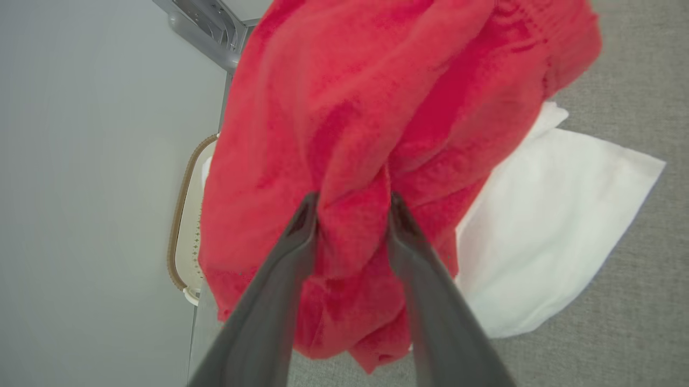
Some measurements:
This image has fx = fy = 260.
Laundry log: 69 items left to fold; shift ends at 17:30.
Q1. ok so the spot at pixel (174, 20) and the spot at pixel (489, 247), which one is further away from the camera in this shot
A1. the spot at pixel (174, 20)

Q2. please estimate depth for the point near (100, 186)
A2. 39.3cm

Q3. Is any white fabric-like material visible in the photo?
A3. Yes, a white piece of material lies on the grey surface.

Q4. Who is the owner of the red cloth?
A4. The photo cannot show that.

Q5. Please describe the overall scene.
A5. Two dark gripper fingers extend up from the bottom edge around a bunched red cloth. A white piece of material lies partly beneath it on a grey textured surface. On the left stand a smooth grey panel and, partly hidden behind it, a pale perforated object with a tan edge.

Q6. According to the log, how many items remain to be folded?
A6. 69 items

